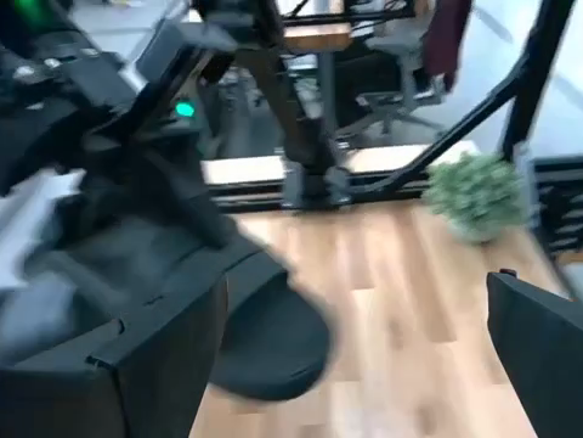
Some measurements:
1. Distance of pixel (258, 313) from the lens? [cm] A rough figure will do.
From the lens, pixel (258, 313) is about 23 centimeters away.
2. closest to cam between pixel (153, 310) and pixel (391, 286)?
Of pixel (153, 310) and pixel (391, 286), the lower depth value goes to pixel (153, 310).
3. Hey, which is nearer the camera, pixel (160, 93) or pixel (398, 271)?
Between pixel (160, 93) and pixel (398, 271), the one closer to the camera is pixel (160, 93).
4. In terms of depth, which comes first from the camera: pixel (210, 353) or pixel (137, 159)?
Between pixel (210, 353) and pixel (137, 159), the lens is nearest to pixel (210, 353).
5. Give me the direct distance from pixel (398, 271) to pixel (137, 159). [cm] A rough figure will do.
Between pixel (398, 271) and pixel (137, 159), the distance is 48 centimeters.
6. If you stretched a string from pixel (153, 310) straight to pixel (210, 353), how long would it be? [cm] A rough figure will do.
The distance of pixel (153, 310) from pixel (210, 353) is about 2 centimeters.
